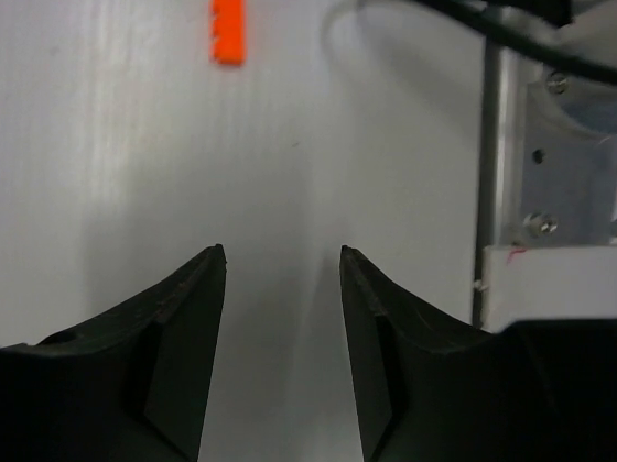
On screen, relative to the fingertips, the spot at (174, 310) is lower.
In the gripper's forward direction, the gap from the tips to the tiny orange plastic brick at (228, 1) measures 2.8 inches.
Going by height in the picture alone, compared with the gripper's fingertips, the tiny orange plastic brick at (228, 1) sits higher.
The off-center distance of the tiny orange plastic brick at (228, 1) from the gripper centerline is 0.7 inches left.
